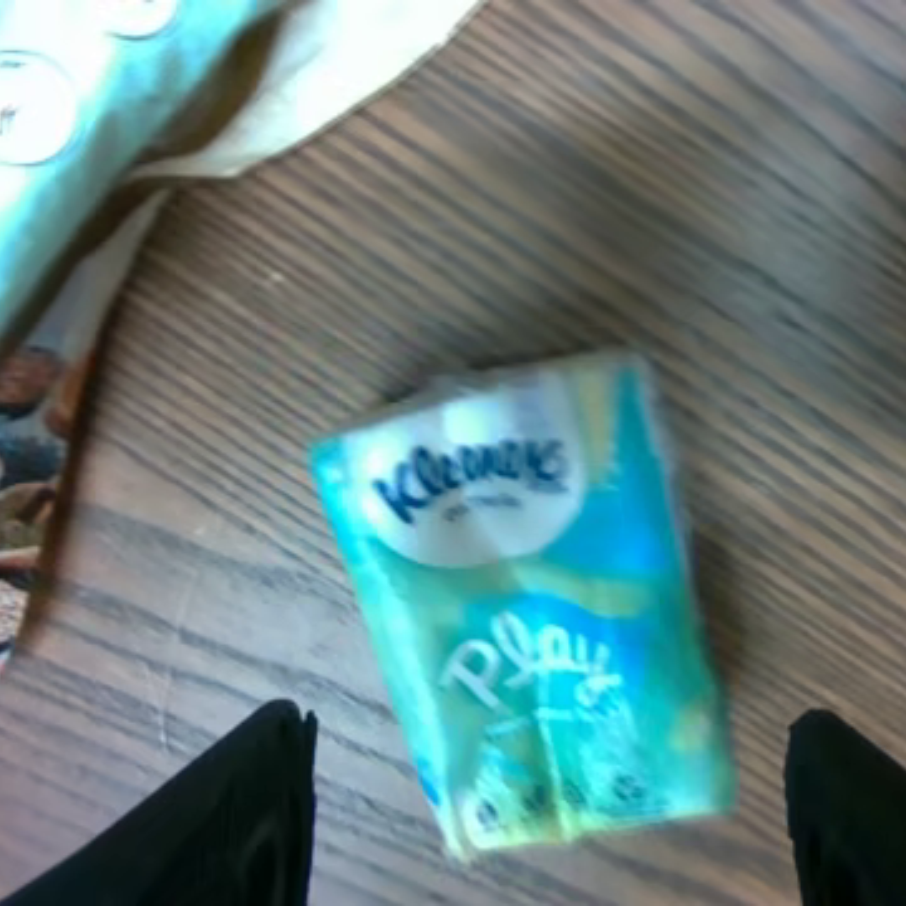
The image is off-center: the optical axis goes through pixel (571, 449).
Assuming camera axes x right, y down, z forward, what's the position vector of the teal plastic Kleenex tissue pack with respect to the gripper fingertips, in inches?
Answer:
-0.4, -1.1, 1.0
